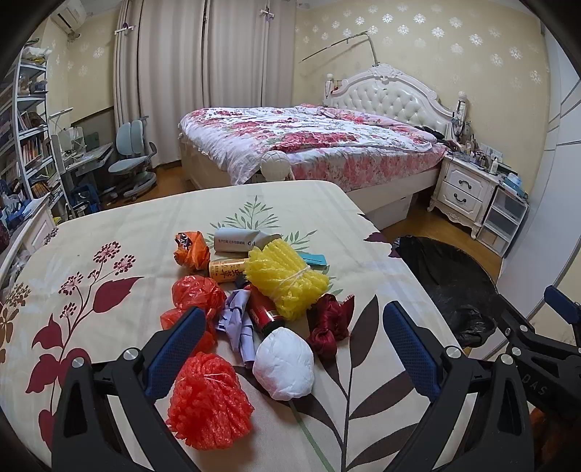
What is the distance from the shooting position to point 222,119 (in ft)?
4.73

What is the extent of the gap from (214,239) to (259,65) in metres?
3.21

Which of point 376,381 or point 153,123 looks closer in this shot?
point 376,381

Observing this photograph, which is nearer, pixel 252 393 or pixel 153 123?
pixel 252 393

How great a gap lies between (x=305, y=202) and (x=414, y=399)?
0.35m

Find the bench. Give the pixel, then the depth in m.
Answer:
(127, 232), 0.313 m

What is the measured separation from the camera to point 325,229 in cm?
33.4

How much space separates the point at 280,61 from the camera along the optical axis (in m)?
2.43

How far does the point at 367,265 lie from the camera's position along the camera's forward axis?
277mm

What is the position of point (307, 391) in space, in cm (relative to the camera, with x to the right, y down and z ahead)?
(1.1, 10.3, 13.2)

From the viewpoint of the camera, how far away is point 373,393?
150 millimetres

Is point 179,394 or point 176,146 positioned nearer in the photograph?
point 179,394

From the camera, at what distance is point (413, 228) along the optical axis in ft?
4.95

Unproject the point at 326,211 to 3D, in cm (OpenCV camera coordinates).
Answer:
(6.0, -5.6, 37.8)

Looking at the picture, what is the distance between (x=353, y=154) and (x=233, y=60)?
2558 mm

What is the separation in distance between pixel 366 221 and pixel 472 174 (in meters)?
1.67

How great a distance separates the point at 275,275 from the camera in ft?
0.61

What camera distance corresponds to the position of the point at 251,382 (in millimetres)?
156
